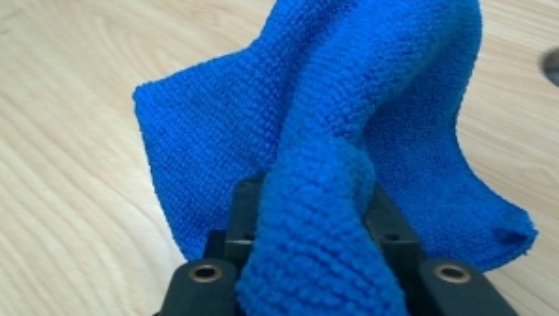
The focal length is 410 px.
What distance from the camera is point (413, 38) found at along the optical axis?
0.319 feet

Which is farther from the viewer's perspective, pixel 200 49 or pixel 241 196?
pixel 200 49

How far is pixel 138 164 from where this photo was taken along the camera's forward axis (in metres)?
0.246

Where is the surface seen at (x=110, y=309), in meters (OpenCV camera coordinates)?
(-0.082, 0.073, 0.191)

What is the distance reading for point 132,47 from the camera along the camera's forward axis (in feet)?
1.047

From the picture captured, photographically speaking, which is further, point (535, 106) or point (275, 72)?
point (535, 106)

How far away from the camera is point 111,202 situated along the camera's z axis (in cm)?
22.9

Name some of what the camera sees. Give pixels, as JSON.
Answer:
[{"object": "cloth", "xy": [322, 145]}]

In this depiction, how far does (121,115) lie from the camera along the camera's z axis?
0.273m

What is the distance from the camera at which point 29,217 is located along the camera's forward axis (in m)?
0.227

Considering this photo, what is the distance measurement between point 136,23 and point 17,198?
0.570 ft

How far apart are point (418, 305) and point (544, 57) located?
27.6 cm

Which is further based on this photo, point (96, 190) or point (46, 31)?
point (46, 31)

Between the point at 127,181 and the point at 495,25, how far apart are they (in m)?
0.278

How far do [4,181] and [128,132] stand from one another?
0.080 meters

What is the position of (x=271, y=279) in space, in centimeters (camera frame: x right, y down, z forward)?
(-0.1, 2.1, 6.9)

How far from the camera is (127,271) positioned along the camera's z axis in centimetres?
20.2

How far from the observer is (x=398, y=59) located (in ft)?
0.317
